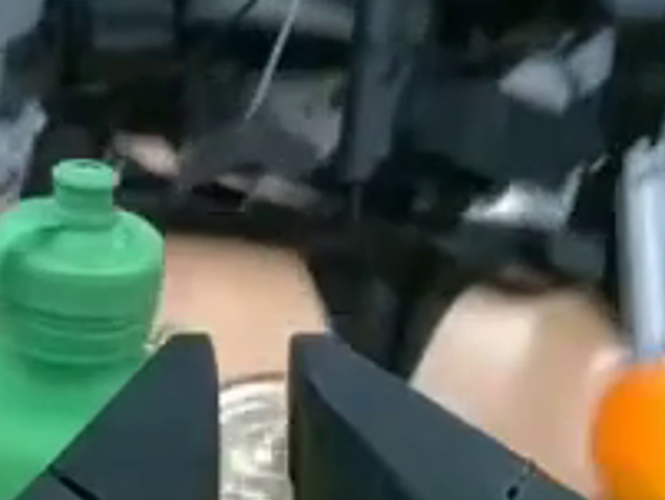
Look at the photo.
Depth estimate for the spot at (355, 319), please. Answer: 440 mm
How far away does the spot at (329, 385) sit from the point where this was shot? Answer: 95 mm
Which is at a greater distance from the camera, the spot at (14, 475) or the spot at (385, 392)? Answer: the spot at (14, 475)
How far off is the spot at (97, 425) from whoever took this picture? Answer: 83 mm
